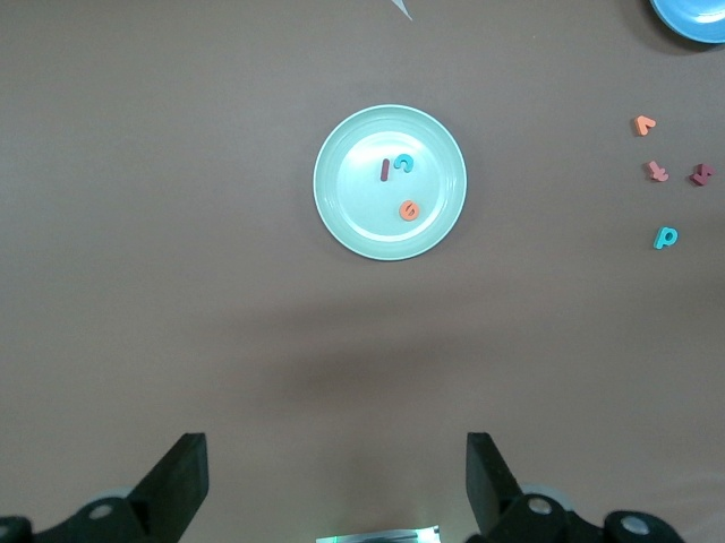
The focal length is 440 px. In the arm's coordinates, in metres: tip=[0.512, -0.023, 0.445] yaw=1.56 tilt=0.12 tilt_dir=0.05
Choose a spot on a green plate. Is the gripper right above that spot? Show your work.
Green plate: pixel (358, 204)
Where the gripper would land: (356, 254)
Error right in the picture ≈ 0.005 m
Error up in the picture ≈ 0.069 m
Picture right, in the arm's axes = (cos(yaw), sin(yaw)) = (cos(1.56), sin(1.56)) = (0.011, 1.000)
Picture up, in the arm's axes = (-sin(yaw), cos(yaw)) = (-1.000, 0.011)
Move = error right × picture right + error up × picture up = 0.005 × (0.011, 1.000) + 0.069 × (-1.000, 0.011) = (-0.069, 0.006) m
Goal = tip + move = (0.512, -0.023) + (-0.069, 0.006) = (0.443, -0.017) m
Length of the move = √((-0.069)² + 0.006²) = 0.069 m
Lined up (within 0.02 m)? 0.069 ≥ 0.02, so no
